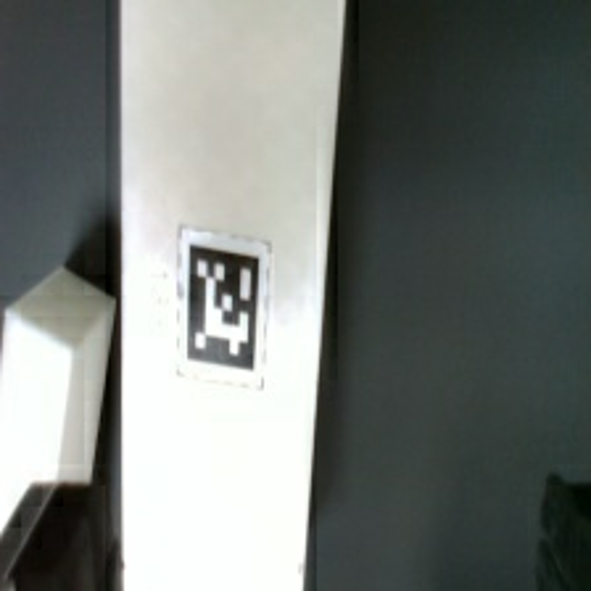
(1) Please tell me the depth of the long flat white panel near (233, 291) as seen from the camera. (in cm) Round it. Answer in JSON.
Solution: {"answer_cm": 12}
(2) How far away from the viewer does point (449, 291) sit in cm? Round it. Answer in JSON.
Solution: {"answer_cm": 15}
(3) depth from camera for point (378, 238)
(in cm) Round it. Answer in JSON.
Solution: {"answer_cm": 15}
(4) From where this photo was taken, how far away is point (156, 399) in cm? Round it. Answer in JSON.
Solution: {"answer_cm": 13}
